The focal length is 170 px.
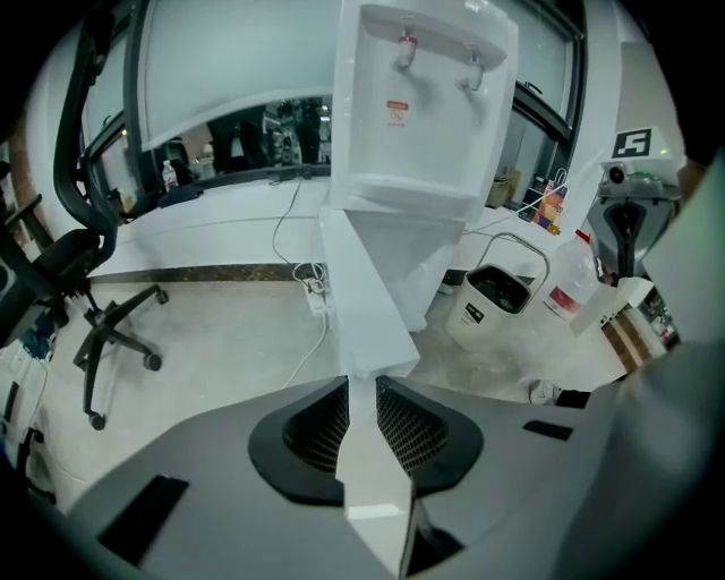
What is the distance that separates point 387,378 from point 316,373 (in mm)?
423

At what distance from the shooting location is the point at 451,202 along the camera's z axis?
0.873ft

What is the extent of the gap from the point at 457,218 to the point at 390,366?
32.5 centimetres

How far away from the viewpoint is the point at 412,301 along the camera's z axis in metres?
0.56

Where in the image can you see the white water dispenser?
(419, 102)

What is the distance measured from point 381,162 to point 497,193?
708 mm

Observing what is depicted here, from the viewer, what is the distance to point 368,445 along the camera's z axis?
1.092ft

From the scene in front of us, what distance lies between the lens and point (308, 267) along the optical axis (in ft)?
2.23

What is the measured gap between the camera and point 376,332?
0.381 feet

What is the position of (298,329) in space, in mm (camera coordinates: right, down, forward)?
(-216, 130, 554)

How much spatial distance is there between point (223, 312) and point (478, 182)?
2.885 ft

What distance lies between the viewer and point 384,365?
0.10 metres

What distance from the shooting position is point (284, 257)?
645mm

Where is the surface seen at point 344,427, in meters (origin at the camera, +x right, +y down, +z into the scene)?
(-0.011, 0.090, 0.094)

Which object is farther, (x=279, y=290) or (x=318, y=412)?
(x=279, y=290)

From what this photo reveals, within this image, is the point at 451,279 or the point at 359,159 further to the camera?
the point at 451,279

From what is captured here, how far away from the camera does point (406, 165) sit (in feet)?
0.83

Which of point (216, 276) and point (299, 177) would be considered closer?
point (299, 177)
